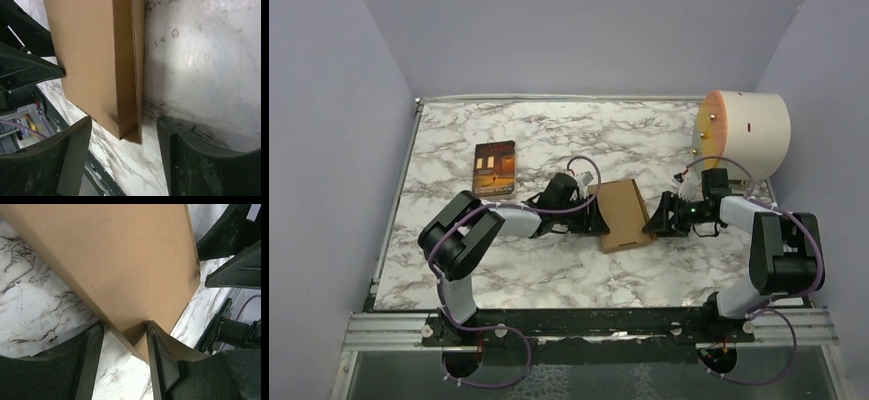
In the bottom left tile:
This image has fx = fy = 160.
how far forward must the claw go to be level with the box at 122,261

0.6in

